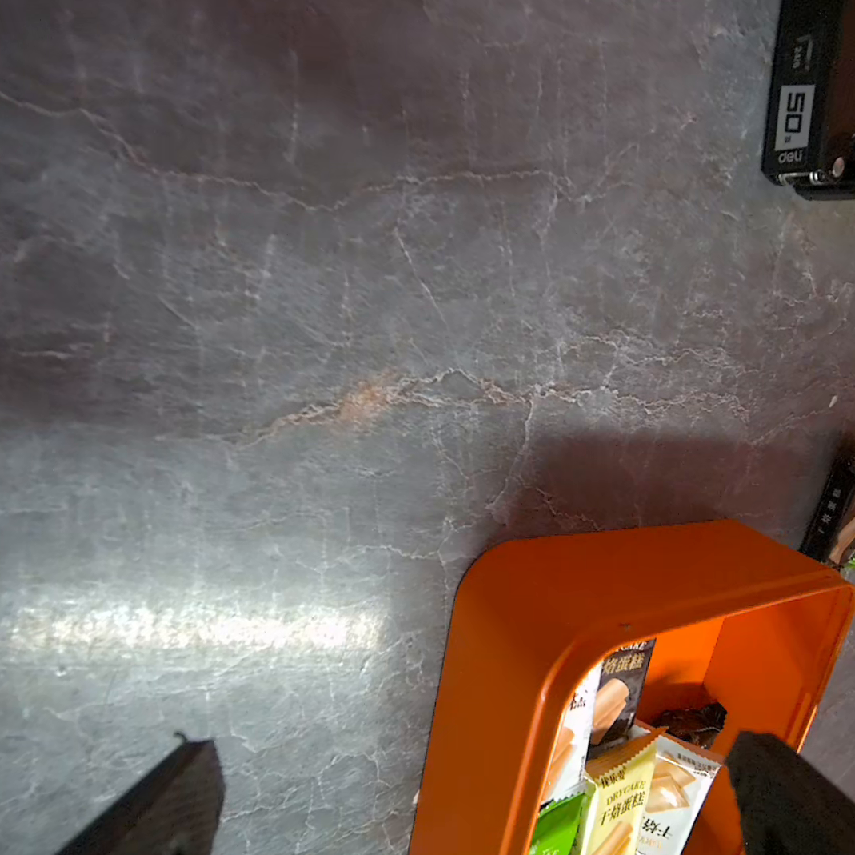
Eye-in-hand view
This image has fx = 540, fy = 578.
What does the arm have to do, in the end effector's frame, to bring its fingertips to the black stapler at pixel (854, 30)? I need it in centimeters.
In the gripper's own frame, the offset from the fingertips to the black stapler at pixel (854, 30) is 12.5 centimetres to the right, 12.6 centimetres up and 15.8 centimetres forward.
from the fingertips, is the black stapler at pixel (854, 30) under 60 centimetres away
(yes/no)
Yes.
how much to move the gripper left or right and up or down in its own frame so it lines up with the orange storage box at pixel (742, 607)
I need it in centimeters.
In the tool frame, pointing the fingers straight at the orange storage box at pixel (742, 607) calls for a shift of 9.4 centimetres to the right and 4.3 centimetres down.
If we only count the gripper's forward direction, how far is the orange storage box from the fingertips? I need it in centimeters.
8.8 centimetres more.
